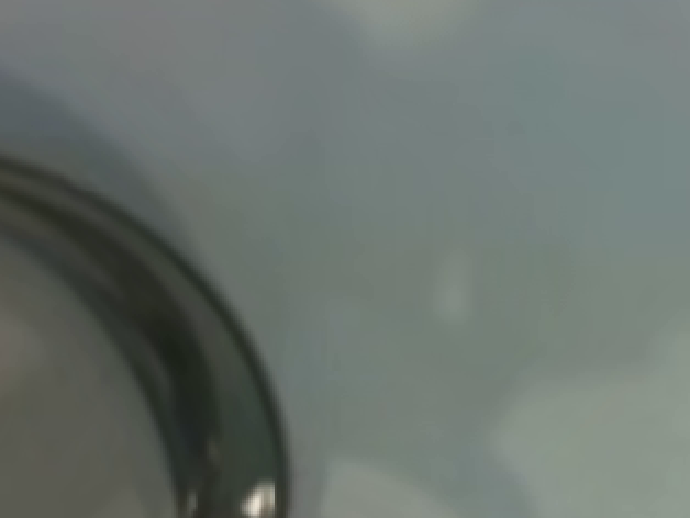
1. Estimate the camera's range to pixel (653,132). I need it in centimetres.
17.9 centimetres.
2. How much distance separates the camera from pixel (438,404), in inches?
7.4 inches.
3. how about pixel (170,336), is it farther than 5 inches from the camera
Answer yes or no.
Yes.
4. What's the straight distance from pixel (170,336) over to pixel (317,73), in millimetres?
40 millimetres.
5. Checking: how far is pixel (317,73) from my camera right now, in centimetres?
17.9 centimetres.
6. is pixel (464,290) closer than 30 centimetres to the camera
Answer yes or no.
Yes.
